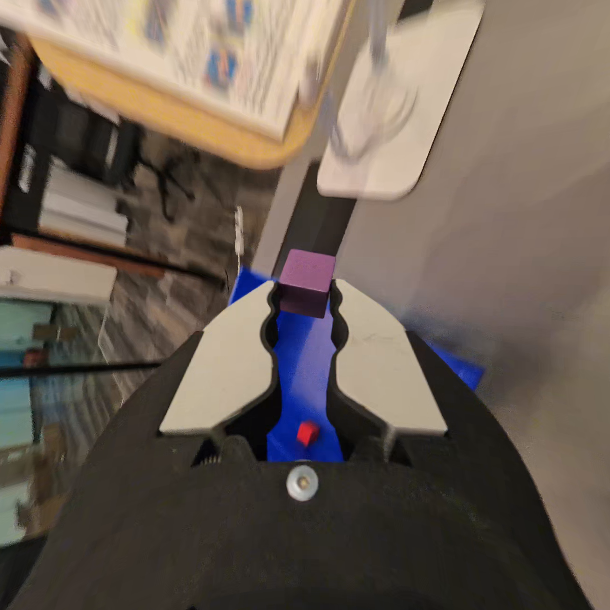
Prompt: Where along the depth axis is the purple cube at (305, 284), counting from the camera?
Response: 124 mm

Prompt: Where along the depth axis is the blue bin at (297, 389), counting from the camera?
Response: 397 mm

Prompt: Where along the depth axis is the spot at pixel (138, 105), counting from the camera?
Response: 212 mm

